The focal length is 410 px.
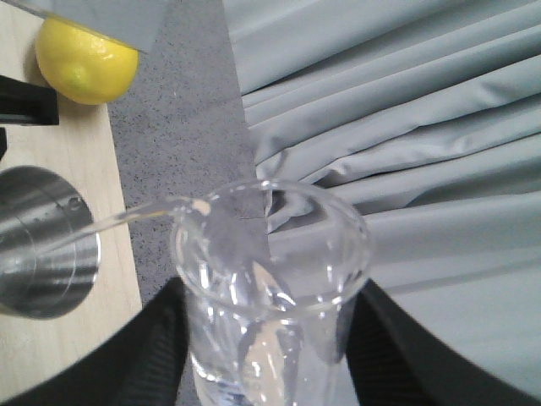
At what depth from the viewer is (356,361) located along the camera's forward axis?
10.7 cm

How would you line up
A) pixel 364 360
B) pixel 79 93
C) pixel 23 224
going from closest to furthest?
pixel 364 360
pixel 23 224
pixel 79 93

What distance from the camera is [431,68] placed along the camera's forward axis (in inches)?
21.91

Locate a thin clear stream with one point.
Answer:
[128, 217]

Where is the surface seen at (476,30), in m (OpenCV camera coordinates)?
(0.263, -0.212, 0.542)

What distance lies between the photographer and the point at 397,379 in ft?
0.259

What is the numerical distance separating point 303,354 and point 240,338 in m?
0.019

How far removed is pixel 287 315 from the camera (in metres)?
0.091

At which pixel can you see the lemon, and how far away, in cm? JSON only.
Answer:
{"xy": [84, 60], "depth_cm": 27.1}

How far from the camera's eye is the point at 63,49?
0.267 metres

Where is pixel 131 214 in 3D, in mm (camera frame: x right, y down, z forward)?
(-119, 17, 349)

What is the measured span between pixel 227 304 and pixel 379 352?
3.4 centimetres

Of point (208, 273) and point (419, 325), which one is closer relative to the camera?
point (419, 325)

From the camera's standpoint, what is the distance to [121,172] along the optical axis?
0.380 meters

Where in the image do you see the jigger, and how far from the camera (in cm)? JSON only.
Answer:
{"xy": [42, 245], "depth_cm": 14.6}

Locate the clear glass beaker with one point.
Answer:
[270,279]

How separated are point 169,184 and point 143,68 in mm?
129

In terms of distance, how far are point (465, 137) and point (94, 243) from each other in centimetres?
51.1

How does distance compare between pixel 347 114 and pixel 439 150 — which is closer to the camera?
pixel 439 150

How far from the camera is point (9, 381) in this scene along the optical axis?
0.233m

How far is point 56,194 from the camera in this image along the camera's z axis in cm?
15.4
